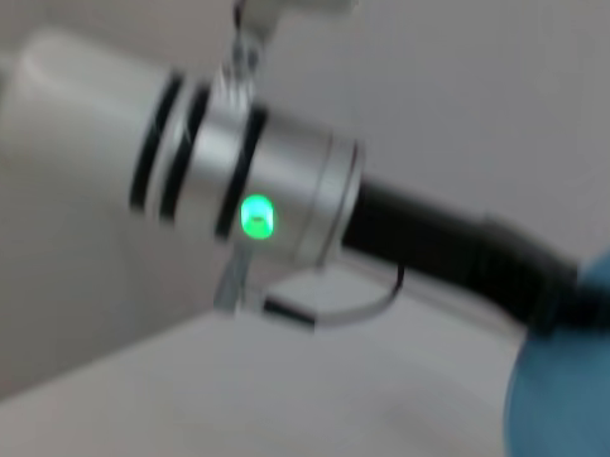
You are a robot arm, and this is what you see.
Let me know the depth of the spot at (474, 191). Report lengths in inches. Depth: 24.7 in.
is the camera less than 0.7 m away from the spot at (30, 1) no
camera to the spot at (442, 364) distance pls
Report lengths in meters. I'd say 0.595 m.
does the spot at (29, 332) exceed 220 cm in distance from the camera no
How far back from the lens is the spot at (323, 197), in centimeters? I'd say 31.6 cm.
